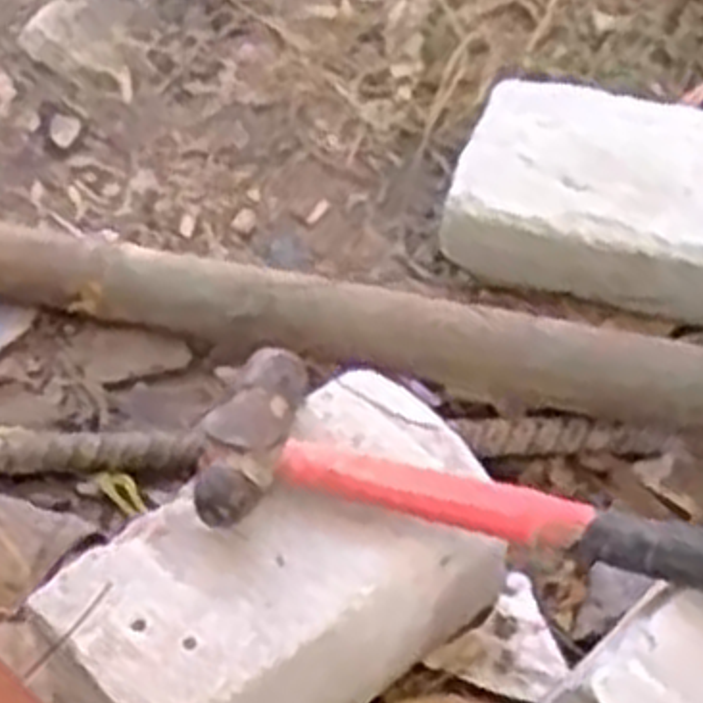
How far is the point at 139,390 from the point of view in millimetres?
796

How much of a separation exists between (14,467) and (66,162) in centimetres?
22.3

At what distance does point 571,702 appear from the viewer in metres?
0.60

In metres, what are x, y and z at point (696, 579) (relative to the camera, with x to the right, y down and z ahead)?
(0.140, 0.092, 0.612)

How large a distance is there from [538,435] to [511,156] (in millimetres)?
158

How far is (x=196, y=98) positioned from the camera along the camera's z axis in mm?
939

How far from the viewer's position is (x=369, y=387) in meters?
0.70

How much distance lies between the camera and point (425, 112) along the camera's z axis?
0.93 meters

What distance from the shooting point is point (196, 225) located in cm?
88.1

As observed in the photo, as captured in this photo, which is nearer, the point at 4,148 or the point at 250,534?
the point at 250,534

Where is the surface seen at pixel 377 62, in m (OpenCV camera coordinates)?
(0.016, -0.179, 0.952)

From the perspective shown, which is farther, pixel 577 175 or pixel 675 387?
pixel 577 175

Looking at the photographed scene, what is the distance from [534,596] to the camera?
73.9cm

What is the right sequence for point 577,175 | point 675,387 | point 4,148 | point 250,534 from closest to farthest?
point 250,534
point 675,387
point 577,175
point 4,148

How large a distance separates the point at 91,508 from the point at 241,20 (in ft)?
1.20

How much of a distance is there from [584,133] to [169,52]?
0.924 feet

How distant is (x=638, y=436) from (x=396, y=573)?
19.8cm

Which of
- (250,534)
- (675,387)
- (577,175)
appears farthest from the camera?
(577,175)

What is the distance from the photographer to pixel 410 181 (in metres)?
0.92

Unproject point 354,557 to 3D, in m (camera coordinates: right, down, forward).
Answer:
(0.001, 0.087, 0.631)

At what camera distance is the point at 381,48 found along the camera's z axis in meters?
0.96

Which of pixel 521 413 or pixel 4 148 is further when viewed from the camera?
pixel 4 148

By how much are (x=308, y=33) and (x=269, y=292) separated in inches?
9.64
